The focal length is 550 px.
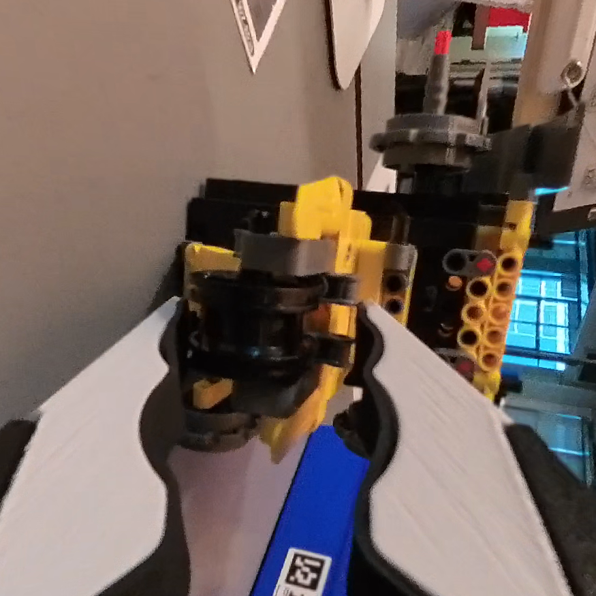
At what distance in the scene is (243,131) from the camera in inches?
10.15

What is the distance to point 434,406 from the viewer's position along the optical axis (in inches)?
3.79

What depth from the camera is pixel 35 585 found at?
2.44 inches

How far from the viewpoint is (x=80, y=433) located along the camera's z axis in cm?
8.7

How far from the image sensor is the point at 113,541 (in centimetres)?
6.8

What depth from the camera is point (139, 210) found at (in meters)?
0.19

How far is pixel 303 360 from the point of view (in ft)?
0.40
